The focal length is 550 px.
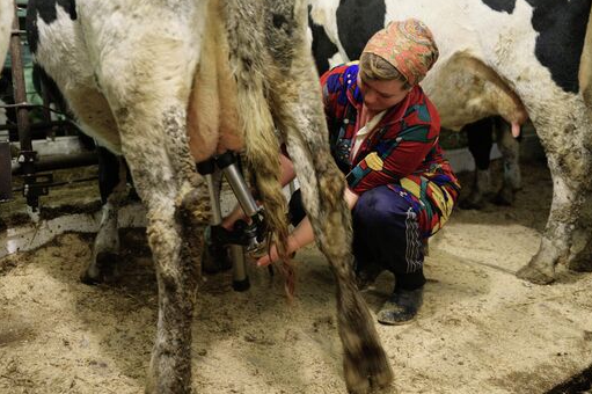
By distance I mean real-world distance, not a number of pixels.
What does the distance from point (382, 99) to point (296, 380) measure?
1.24m

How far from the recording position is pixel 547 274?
10.3ft

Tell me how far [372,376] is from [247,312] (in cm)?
83

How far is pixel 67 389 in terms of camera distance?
2001mm

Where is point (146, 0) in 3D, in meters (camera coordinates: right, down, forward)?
(-0.48, -0.63, 1.72)

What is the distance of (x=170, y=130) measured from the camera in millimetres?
1715

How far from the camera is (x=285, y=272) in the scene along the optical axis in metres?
1.91

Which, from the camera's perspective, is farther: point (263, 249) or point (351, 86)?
point (351, 86)

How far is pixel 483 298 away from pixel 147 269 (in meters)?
1.82

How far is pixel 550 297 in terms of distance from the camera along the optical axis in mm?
2917

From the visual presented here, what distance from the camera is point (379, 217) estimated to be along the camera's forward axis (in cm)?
247

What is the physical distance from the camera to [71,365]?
217 cm

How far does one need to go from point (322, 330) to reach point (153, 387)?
97cm

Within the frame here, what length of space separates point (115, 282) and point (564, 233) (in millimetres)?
2483

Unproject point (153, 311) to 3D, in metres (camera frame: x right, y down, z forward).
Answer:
(-0.69, 0.55, 2.63)

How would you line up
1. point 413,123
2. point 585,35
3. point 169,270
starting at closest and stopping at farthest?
point 169,270
point 413,123
point 585,35

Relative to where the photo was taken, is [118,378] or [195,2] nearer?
[195,2]

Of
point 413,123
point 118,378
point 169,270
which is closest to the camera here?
point 169,270

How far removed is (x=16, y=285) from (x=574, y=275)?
3033 millimetres

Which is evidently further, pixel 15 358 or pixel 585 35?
pixel 585 35

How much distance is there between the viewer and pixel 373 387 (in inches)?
80.4

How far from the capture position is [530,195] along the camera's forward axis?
517 centimetres

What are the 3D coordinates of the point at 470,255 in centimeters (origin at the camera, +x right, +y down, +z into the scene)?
(109, 36, 358)
